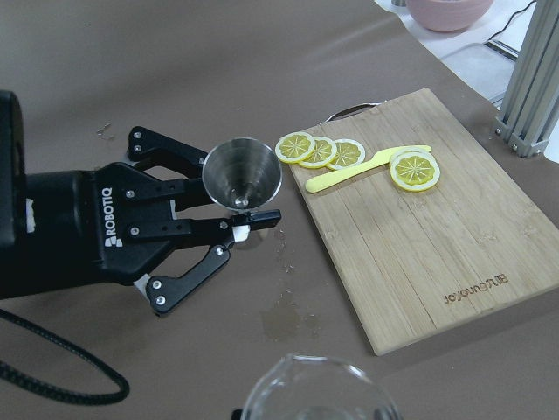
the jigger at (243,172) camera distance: 27.0 centimetres.
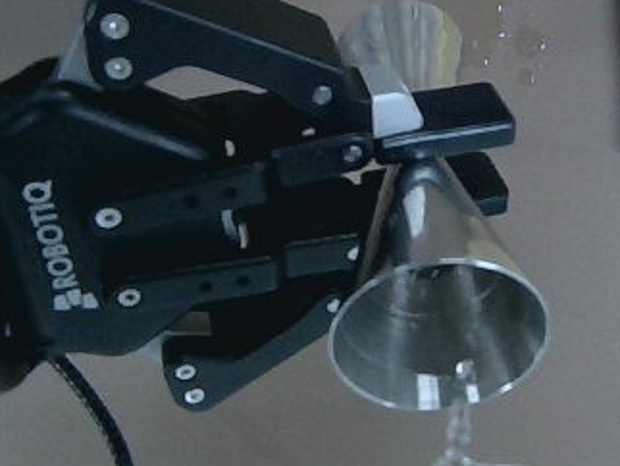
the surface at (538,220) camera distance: 43.4 centimetres.
